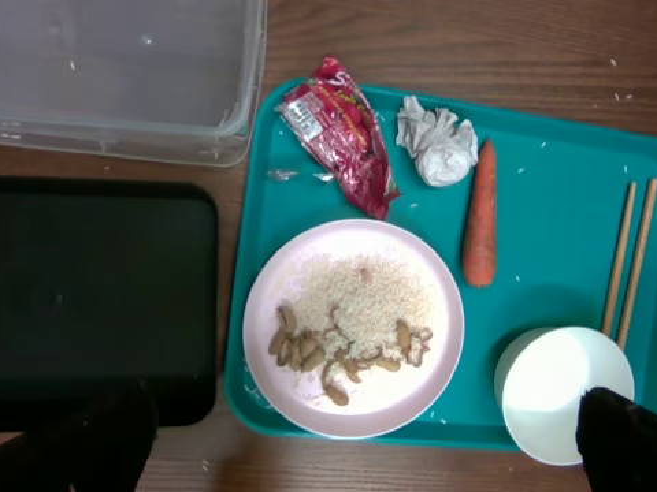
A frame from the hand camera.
Estimate the distance from the camera to pixel [308, 145].
a. 37.5 cm b. 9.5 cm c. 18.8 cm
Answer: a
What is the Euclidean distance between pixel [375, 368] and pixel [201, 237]?
a. 18.5 cm b. 11.6 cm
Answer: a
Estimate depth: pixel [223, 149].
a. 36.3 cm b. 68.4 cm
Answer: a
In this picture, how far from the camera is pixel [330, 469]?
a. 39.5 cm b. 56.3 cm
Answer: a
Distance of pixel [201, 237] from the lens?
a. 80.5 cm b. 38.1 cm
Answer: b
